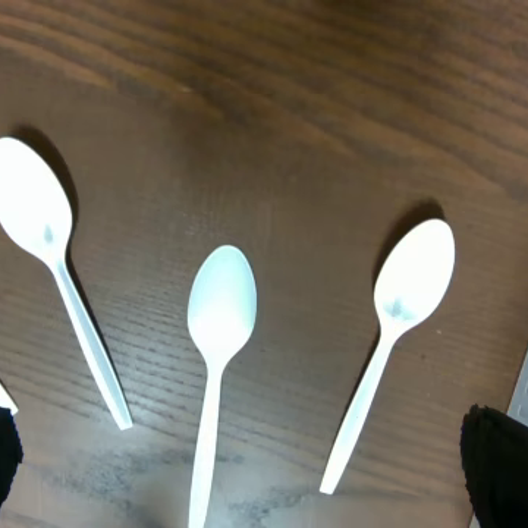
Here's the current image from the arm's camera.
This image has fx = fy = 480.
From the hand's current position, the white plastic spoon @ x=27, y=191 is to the left.
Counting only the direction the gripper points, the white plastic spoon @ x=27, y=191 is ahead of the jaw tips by 164 mm.
